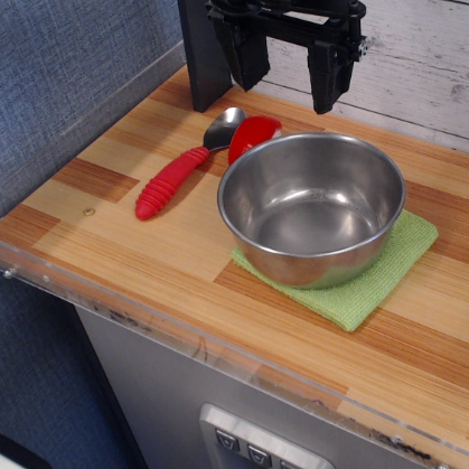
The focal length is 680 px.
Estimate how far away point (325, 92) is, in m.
0.376
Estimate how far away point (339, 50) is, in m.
0.360
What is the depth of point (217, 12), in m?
0.378
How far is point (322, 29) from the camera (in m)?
0.356
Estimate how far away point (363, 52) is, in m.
0.360
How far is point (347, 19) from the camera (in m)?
0.341
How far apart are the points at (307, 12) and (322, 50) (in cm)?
2.0
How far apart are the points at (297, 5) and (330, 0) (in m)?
0.017
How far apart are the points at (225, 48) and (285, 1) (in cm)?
6.0
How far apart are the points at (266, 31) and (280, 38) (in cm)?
0.9
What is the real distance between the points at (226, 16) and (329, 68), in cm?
6.8
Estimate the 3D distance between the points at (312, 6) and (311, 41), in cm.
1.9
